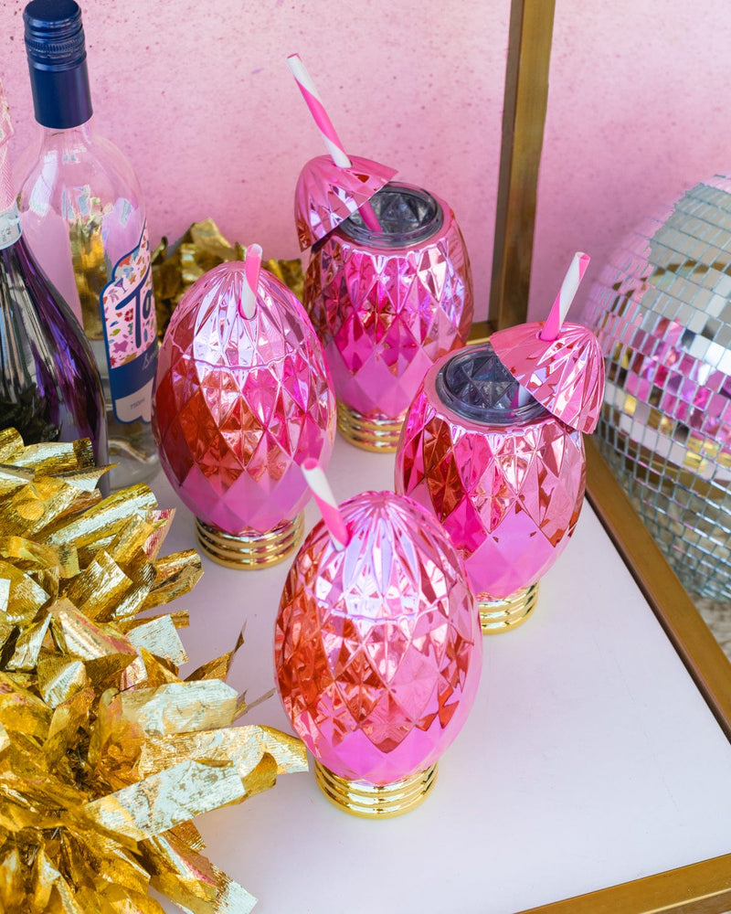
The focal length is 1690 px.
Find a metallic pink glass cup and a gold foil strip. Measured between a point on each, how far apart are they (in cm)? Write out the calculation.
Metallic pink glass cup: pixel (378, 653), depth ~ 72.6 cm
Gold foil strip: pixel (227, 749), depth ~ 74.4 cm
Difference in the image plane ~ 8.0 cm
Depth difference = 74.4 - 72.6 = 1.8 cm
Total distance = sqrt(difference in the image plane**2 + depth difference**2) = sqrt(8.0**2 + 1.8**2) = 8.2 cm
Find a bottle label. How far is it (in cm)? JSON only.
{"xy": [131, 333], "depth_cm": 90.7}
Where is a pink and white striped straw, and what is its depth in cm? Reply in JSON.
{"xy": [327, 129], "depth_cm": 88.3}
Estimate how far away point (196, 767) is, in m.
0.731
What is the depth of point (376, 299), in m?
0.911
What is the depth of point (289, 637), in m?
0.750
